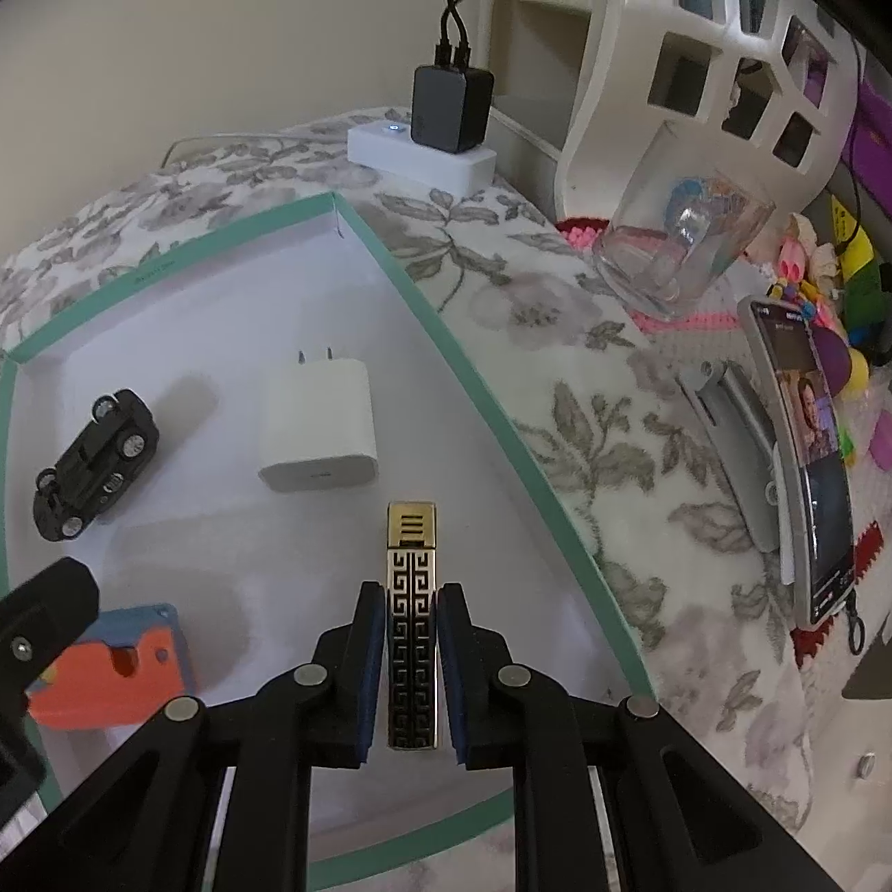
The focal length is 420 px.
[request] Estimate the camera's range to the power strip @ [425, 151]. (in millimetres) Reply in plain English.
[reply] The depth of the power strip @ [425, 151] is 232 mm.
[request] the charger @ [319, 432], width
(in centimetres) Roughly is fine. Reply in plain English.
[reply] Side to side, the width of the charger @ [319, 432] is about 4 cm.
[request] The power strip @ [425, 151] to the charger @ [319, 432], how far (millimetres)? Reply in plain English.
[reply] Measured point to point, the power strip @ [425, 151] and the charger @ [319, 432] are 241 mm apart.
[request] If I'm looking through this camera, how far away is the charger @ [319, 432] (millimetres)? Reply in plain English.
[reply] From the viewpoint of this photo, the charger @ [319, 432] is 141 mm away.
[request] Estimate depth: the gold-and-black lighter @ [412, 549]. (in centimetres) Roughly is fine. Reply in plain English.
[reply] The gold-and-black lighter @ [412, 549] has a depth from the camera of 13 cm.
